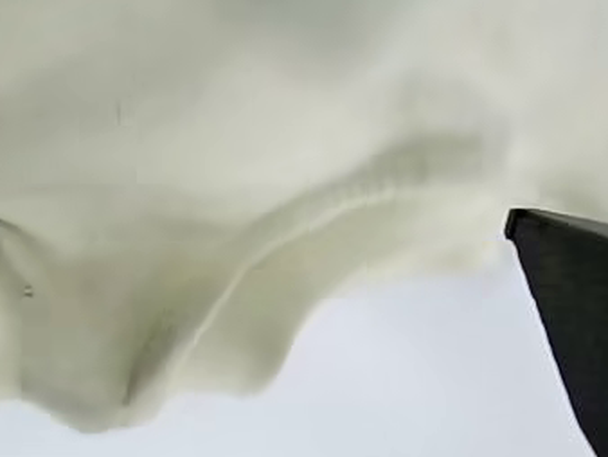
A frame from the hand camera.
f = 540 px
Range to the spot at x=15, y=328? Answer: about 9.5 cm
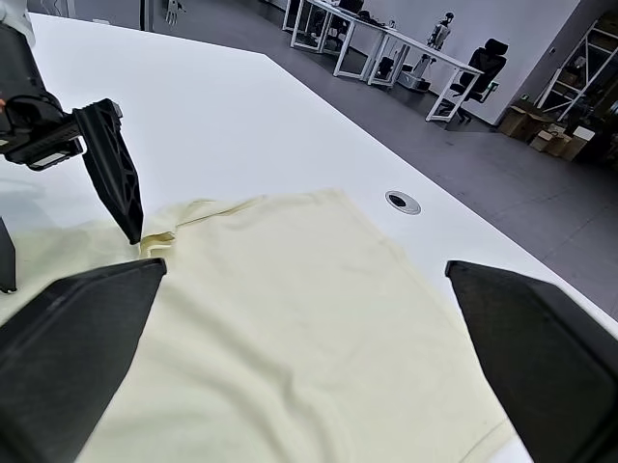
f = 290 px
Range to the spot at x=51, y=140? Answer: about 18.5 cm
